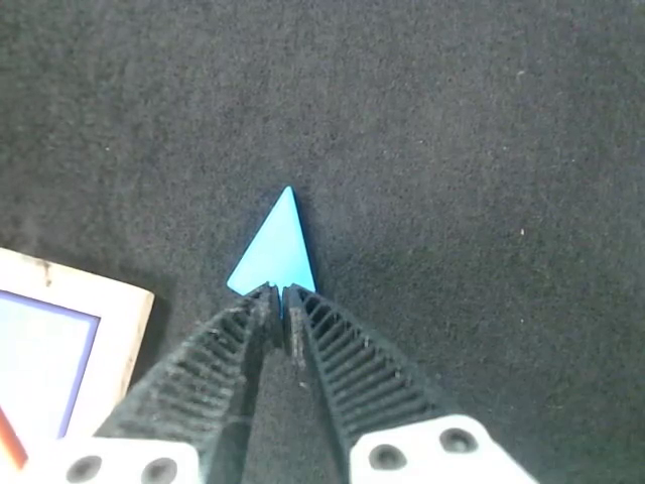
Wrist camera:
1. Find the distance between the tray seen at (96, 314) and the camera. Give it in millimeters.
Around 140 millimeters.
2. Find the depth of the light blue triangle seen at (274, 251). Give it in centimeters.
Somewhere near 14.1 centimeters.
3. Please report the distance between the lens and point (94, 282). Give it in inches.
The camera is 5.5 inches from point (94, 282).
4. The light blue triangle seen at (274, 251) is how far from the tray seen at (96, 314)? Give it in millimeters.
Somewhere around 57 millimeters.
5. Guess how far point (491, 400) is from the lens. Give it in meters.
Somewhere near 0.150 meters.
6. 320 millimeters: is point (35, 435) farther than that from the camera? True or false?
False.
